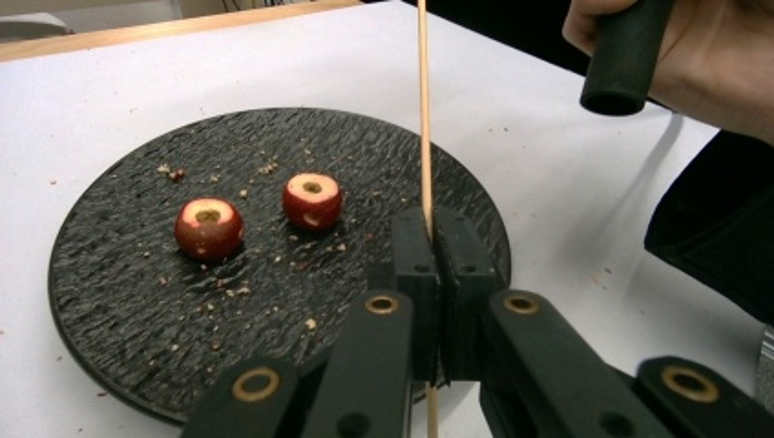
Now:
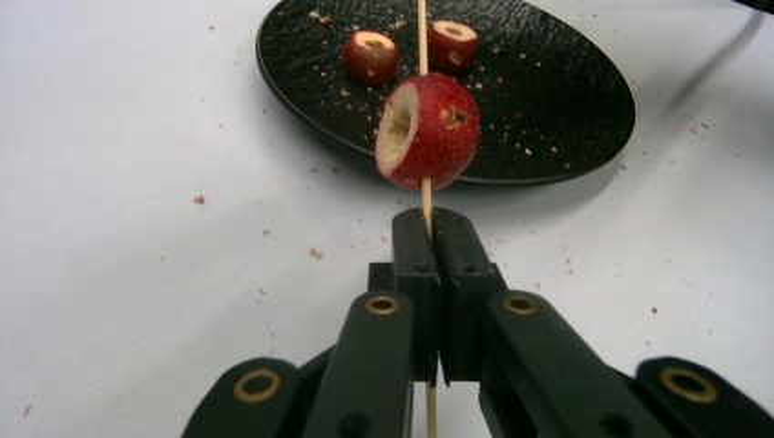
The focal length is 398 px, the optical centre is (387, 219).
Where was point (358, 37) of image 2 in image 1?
[189, 209]
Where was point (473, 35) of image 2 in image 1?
[335, 190]
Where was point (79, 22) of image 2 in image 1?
out of view
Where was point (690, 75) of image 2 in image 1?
[600, 200]
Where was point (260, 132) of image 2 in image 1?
[51, 337]
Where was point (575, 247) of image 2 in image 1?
out of view
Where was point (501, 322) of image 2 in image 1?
on the gripper
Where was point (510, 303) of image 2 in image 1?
on the gripper
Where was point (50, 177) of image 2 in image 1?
out of view
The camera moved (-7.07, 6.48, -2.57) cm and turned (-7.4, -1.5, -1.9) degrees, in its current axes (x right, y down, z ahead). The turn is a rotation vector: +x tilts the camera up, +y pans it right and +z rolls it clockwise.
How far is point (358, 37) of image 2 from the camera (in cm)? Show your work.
Match in image 1: (189, 209)
Lens distortion: small
With the camera's turn undone = (189, 209) rotated by (7.4, 1.5, 1.9) degrees = (201, 151)
Disparity in x = 201 − 358 = -157 px
Pixels from centre = 201 − 387 = -186 px
Depth = (focal length × move right − pixels from centre × move ahead) / disparity = (398 × (-7.07) − (-186) × (-2.57)) / (-157) = (-2813.86 − 478.02) / (-157) = -3291.88 / (-157) = 21.0 cm
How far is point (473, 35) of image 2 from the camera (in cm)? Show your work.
Match in image 1: (335, 190)
Lens distortion: small
With the camera's turn undone = (335, 190) rotated by (7.4, 1.5, 1.9) degrees = (347, 136)
Disparity in x = 347 − 473 = -126 px
Pixels from centre = 347 − 387 = -40 px
Depth = (focal length × move right − pixels from centre × move ahead) / disparity = (398 × (-7.07) − (-40) × (-2.57)) / (-126) = (-2813.86 − 102.8) / (-126) = -2916.66 / (-126) = 23.1 cm
